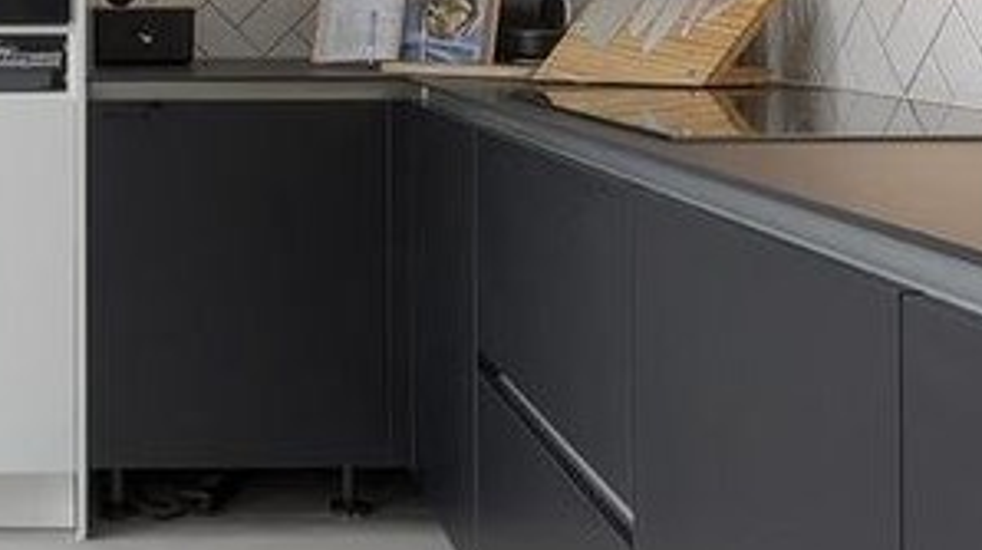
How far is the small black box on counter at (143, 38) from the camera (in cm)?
396.1
